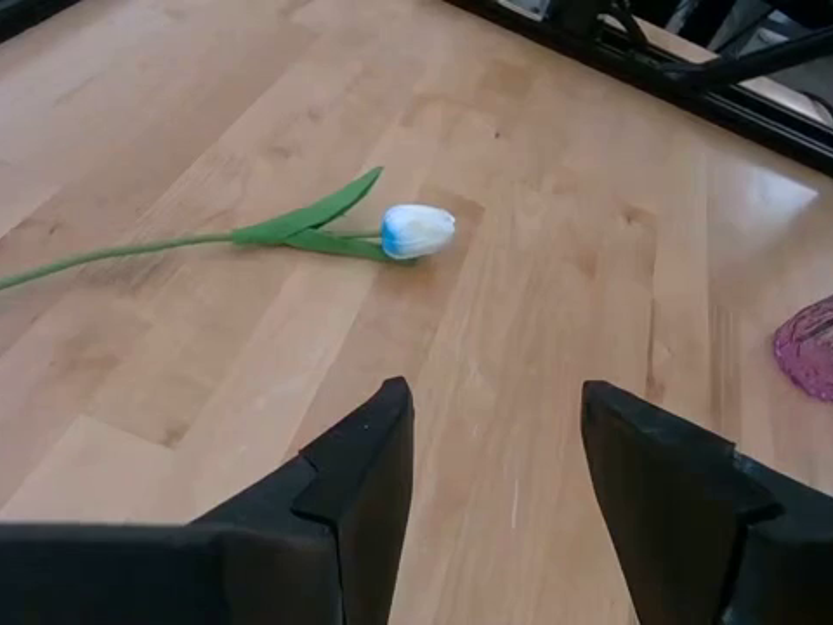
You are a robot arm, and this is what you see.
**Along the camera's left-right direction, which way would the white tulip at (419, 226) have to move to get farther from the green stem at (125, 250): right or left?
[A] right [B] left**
[A] right

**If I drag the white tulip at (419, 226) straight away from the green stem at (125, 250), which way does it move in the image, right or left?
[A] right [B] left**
[A] right

